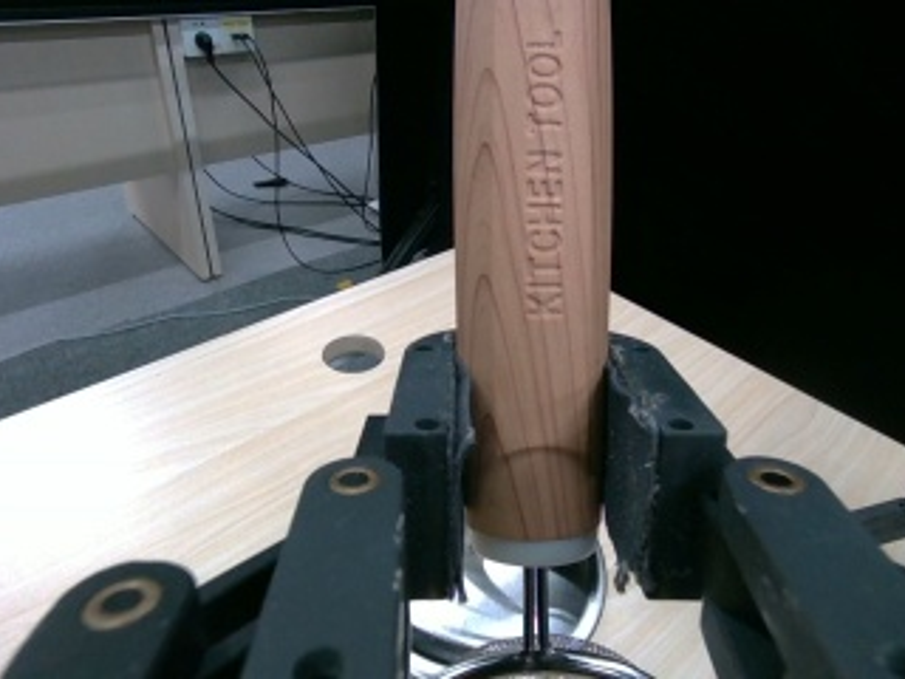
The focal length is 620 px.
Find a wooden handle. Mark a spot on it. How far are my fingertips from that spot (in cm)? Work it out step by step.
Where the fingertips would meet: at (530, 380), depth ≈ 11.4 cm
Wooden handle: at (533, 43), depth ≈ 8.7 cm
Ahead = object depth - fingertip depth = 8.7 - 11.4 = -2.7 cm
Right of the fingertips ≈ -0.2 cm
Down from the fingertips ≈ -4.9 cm
Distance = √(ahead² + right² + down²) = √((-2.7)² + (-0.2)² + (-4.9)²) = 5.6 cm
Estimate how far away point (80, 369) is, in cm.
140.0
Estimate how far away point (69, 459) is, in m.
0.38
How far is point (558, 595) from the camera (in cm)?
33.7
